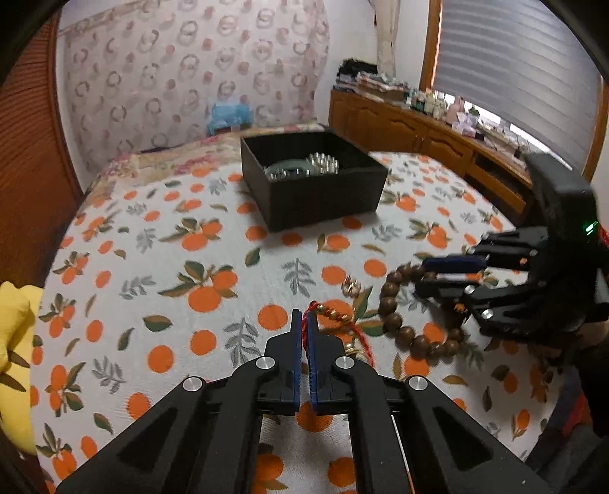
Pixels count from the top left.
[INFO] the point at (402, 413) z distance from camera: 0.061 metres
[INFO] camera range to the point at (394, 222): 0.250 metres
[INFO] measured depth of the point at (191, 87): 1.352 metres
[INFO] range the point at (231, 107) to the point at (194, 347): 2.078 metres
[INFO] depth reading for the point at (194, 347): 0.139 metres
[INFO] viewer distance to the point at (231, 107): 1.625 metres
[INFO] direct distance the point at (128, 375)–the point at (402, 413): 0.169 metres
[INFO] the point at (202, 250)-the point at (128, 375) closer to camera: the point at (128, 375)
